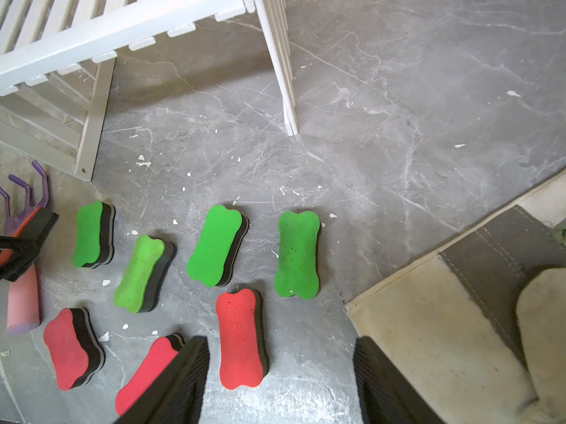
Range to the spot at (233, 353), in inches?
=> 7.8 in
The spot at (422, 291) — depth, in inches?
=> 7.7 in
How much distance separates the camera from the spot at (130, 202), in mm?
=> 292 mm
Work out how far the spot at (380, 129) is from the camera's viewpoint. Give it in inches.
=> 9.8 in
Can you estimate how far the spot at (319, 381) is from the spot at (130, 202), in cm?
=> 27.9 cm
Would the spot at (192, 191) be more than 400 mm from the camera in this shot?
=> No
